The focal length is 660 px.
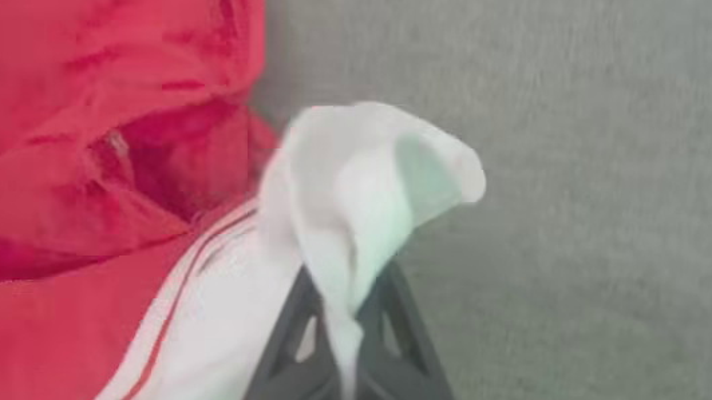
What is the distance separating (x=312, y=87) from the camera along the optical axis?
0.764ft

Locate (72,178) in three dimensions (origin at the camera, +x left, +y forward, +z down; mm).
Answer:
(80, 184, -6)

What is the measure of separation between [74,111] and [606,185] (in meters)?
0.166

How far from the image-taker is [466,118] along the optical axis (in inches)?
8.87

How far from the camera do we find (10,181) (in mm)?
186

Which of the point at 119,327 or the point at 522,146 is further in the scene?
the point at 522,146

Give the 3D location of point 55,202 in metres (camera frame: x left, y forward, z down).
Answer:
(0.085, 0.186, 0.001)

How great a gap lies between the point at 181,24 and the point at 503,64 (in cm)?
11.1

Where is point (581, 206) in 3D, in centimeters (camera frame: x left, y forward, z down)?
(-7.2, 21.3, 0.2)

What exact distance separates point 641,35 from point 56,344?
8.39 inches

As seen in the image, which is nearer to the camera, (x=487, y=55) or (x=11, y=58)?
(x=11, y=58)

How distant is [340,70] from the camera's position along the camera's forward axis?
0.770 feet

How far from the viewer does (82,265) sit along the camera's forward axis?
18.9 centimetres

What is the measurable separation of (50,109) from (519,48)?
0.158 m

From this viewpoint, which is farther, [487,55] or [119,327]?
[487,55]

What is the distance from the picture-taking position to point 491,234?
21.2 centimetres

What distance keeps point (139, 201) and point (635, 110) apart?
6.37 inches

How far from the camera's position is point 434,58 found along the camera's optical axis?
0.234 meters

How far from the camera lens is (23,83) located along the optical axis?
0.196m

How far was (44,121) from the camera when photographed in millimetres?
196

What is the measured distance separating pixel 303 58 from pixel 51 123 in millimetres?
89
